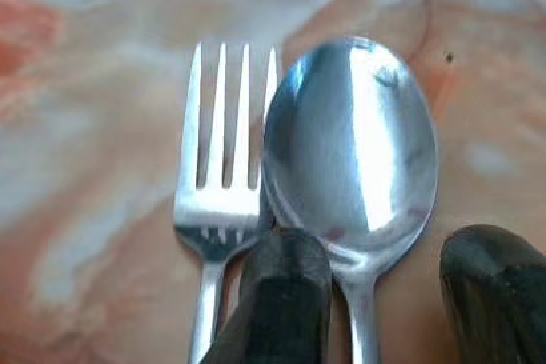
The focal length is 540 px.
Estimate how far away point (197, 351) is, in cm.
10.1
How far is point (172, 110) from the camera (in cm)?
13.9
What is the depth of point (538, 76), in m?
0.160
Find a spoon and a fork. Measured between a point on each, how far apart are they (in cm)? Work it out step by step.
Spoon: pixel (349, 151), depth ≈ 12.2 cm
Fork: pixel (219, 220), depth ≈ 11.7 cm
Difference across the image ≈ 3.3 cm
Depth difference = 12.2 - 11.7 = 0.5 cm
Distance = sqrt(difference across the image^2 + depth difference^2) = sqrt(3.3^2 + 0.5^2) = 3.3 cm
